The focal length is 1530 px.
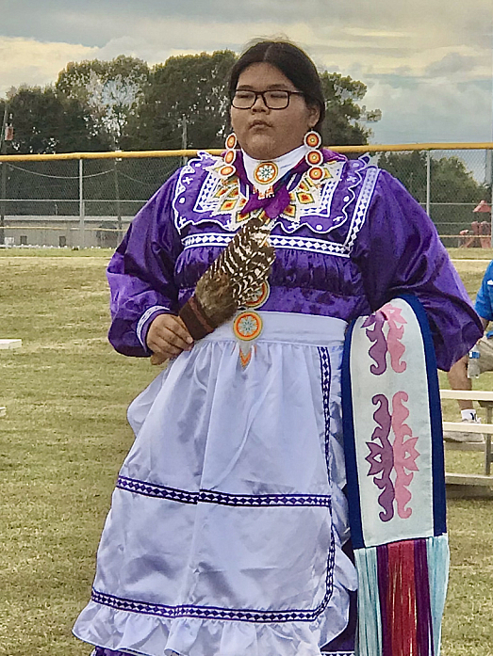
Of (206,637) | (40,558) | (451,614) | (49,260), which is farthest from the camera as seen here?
(49,260)

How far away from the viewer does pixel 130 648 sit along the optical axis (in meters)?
3.18

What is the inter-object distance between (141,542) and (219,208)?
76 cm

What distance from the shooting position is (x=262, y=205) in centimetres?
337

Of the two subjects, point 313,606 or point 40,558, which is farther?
point 40,558

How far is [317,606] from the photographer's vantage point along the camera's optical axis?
10.5 ft

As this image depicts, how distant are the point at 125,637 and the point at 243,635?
0.25m

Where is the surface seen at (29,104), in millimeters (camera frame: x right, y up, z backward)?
(-5893, 6095, -41880)

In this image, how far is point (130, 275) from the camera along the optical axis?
3585 millimetres

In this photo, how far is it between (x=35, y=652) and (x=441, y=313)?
1929 millimetres

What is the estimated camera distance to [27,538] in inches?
261

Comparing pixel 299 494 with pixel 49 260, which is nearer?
pixel 299 494

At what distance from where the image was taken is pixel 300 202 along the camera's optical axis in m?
3.37

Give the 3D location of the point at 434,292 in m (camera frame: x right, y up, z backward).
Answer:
(0.42, 0.08, -3.44)

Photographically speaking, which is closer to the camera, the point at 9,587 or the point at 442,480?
the point at 442,480

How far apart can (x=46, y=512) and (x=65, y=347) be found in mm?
10161

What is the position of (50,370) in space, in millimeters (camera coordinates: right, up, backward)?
(-1987, -430, -15518)

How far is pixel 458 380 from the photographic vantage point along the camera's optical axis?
884 centimetres

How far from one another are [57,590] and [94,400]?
748 centimetres

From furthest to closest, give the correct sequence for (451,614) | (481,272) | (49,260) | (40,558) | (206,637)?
(49,260)
(481,272)
(40,558)
(451,614)
(206,637)

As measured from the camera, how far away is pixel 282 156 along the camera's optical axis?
11.2 feet

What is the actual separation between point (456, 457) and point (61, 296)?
11.8 metres

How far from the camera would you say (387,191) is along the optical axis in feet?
11.2
